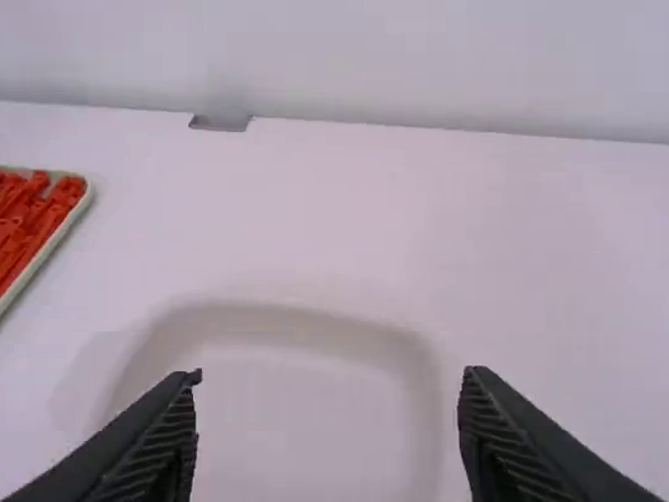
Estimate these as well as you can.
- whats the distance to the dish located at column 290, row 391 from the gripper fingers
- Approx. 22.4 cm
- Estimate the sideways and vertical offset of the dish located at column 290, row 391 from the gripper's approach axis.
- 2.5 cm left, 15.8 cm down
